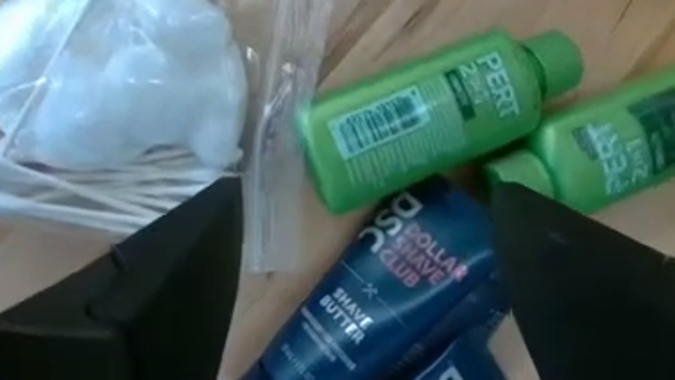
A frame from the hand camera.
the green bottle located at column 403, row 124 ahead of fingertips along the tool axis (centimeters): 7.2
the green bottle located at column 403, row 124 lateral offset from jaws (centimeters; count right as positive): 1.8
